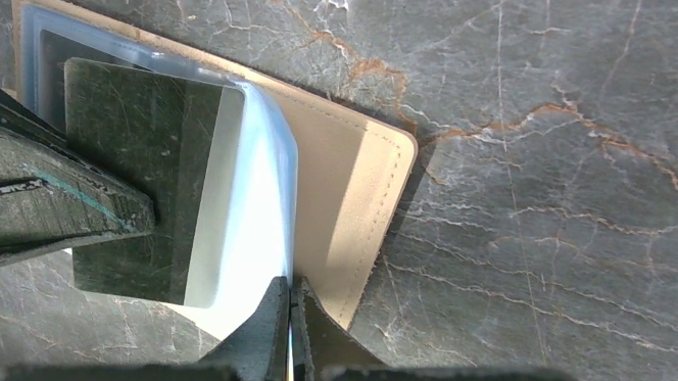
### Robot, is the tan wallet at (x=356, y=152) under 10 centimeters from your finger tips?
yes

